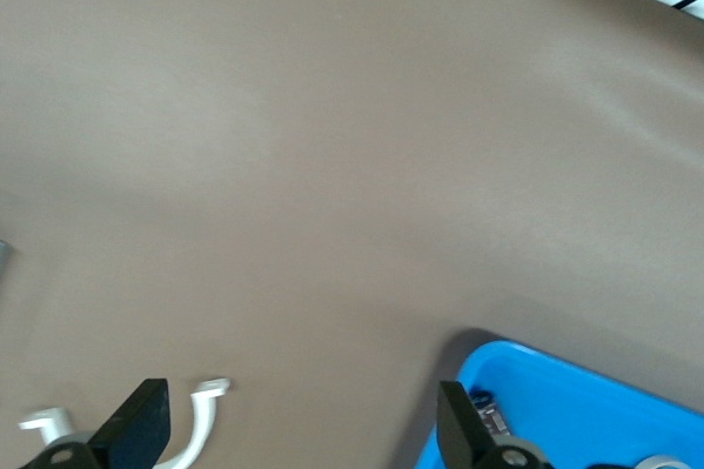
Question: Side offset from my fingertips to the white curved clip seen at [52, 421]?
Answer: 10.4 in to the left

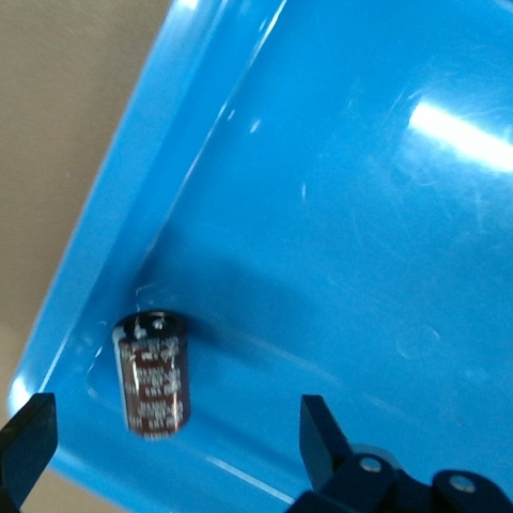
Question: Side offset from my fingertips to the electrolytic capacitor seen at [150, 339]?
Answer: 0.4 in to the left

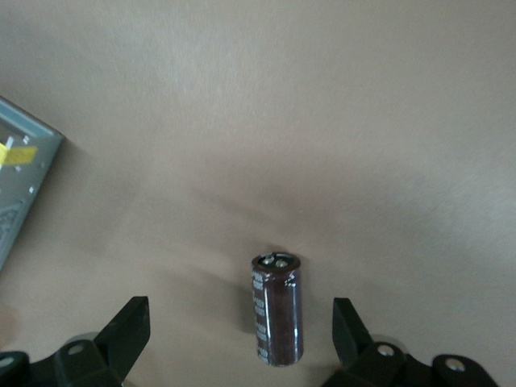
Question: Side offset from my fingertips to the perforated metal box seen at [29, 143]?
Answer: 4.4 in to the left

